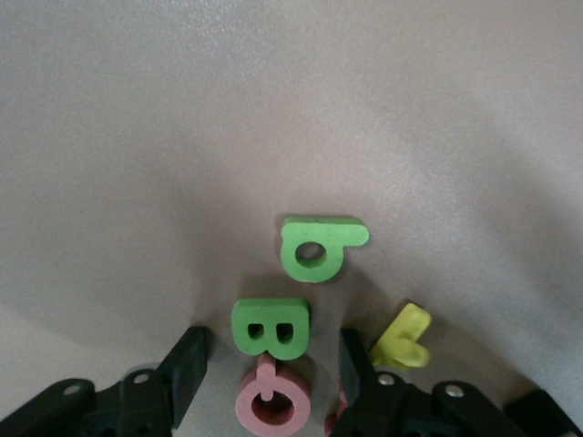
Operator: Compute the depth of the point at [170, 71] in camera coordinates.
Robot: 5 inches
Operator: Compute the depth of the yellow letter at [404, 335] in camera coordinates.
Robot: 6 inches
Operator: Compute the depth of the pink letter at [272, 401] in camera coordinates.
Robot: 6 inches
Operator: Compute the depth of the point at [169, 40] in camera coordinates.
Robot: 5 inches
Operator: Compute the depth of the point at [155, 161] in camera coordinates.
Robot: 5 inches
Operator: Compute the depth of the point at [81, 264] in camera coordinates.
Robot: 6 inches
